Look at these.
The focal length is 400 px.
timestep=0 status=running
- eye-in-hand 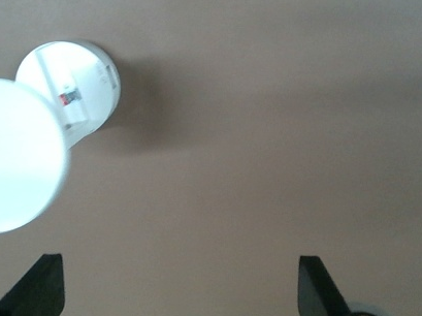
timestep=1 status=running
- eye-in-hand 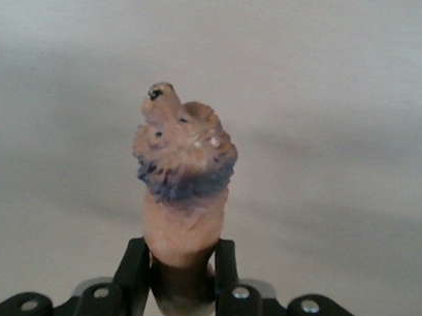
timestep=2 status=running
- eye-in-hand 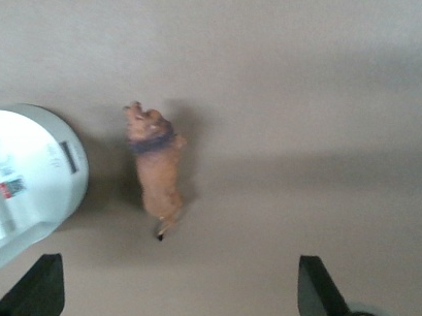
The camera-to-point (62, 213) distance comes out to 0.328 metres.
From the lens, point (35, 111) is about 0.331 metres away.
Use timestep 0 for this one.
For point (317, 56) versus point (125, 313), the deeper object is point (125, 313).
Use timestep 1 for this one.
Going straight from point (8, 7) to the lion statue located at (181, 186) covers 0.225 metres.
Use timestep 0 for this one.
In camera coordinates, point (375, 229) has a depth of 0.574 metres.
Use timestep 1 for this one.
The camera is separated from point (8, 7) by 0.263 metres.
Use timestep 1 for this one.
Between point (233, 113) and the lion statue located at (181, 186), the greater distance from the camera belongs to point (233, 113).
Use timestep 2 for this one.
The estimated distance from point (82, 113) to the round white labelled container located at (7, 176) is 0.078 metres.
